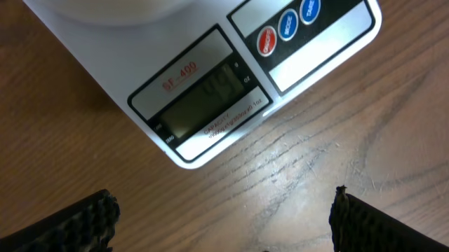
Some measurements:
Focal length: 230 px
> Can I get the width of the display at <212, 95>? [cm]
Roughly 2.2 centimetres.
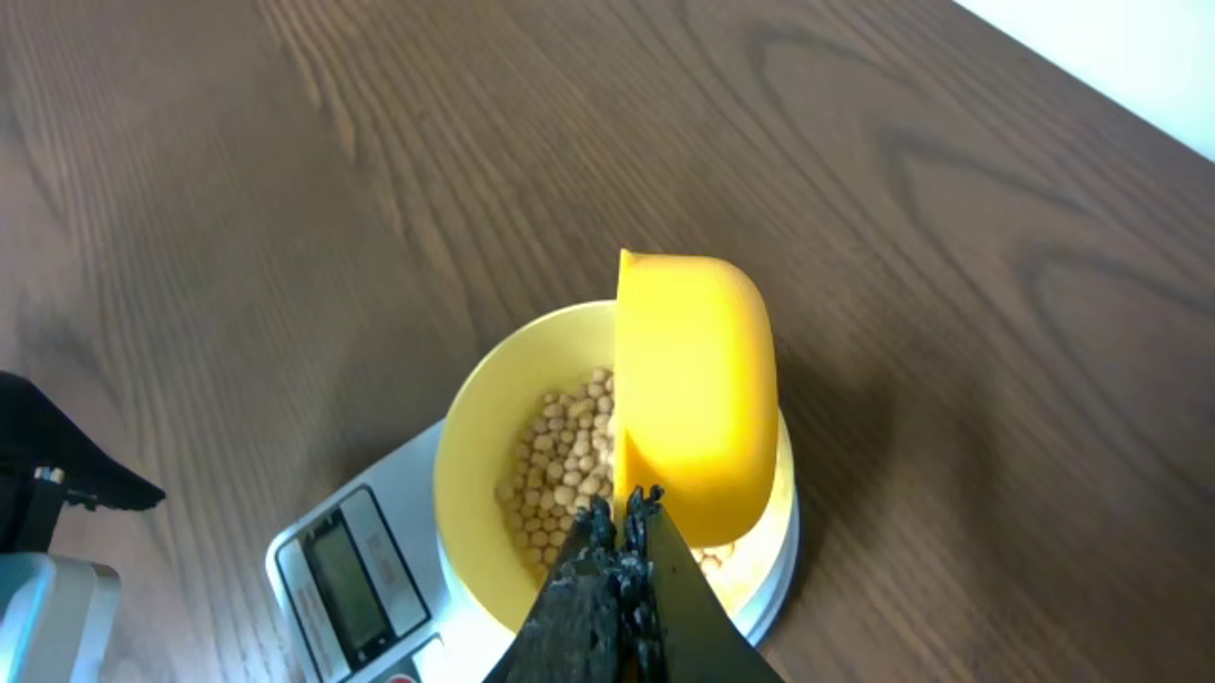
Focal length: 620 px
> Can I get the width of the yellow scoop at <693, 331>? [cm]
Roughly 3.0 centimetres.
